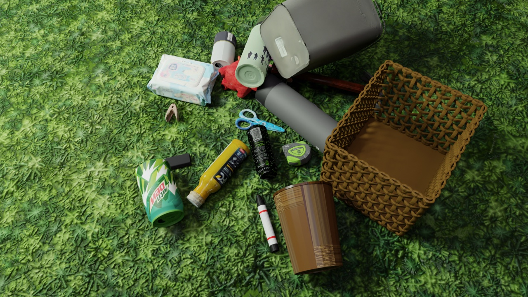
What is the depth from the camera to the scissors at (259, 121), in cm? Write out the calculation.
Opposite edges: (235, 126), (284, 129)
Real size across the view ~ 12.7 cm
Size in pixels = sqrt((284 - 235)**2 + (129 - 126)**2) = 49 px
Focal length ~ 380 px
Depth = focal length * real size / size in pixels = 380 * 12.7 / 49 = 98.5 cm
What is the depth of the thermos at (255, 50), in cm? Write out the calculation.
Opposite edges: (262, 21), (240, 83)
Real size across the view ~ 17.6 cm
Size in pixels = sqrt((262 - 240)**2 + (83 - 21)**2) = 66 px
Depth = focal length * real size / size in pixels = 380 * 17.6 / 66 = 101.3 cm
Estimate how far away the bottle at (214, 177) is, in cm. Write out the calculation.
Opposite edges: (243, 143), (192, 203)
Real size across the view ~ 19.1 cm
Size in pixels = sqrt((243 - 192)**2 + (203 - 143)**2) = 79 px
Depth = focal length * real size / size in pixels = 380 * 19.1 / 79 = 91.9 cm
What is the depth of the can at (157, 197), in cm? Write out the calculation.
Opposite edges: (150, 160), (169, 225)
Real size across the view ~ 16.0 cm
Size in pixels = sqrt((169 - 150)**2 + (225 - 160)**2) = 68 px
Depth = focal length * real size / size in pixels = 380 * 16.0 / 68 = 89.4 cm
